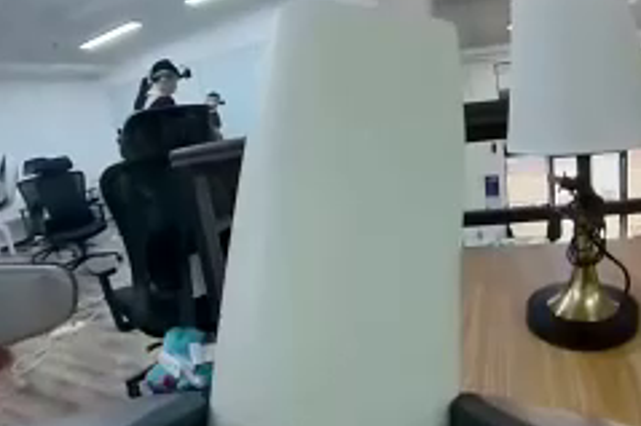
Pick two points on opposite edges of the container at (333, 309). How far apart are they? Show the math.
Real size ≈ 5.5 cm
Opposite edges: (221, 306), (459, 322)
Size in the image = √((459 - 221)² + (322 - 306)²) = 239 px
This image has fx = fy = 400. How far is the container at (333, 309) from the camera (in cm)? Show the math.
Distance from the camera = focal length × real size / size in the image = 400 × 5.5 / 239 = 9.2 cm
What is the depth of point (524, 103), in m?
0.382
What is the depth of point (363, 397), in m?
0.082
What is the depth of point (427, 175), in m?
0.098
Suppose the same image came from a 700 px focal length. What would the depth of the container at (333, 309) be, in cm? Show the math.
Distance from the camera = focal length × real size / size in the image = 700 × 5.5 / 239 = 16.1 cm
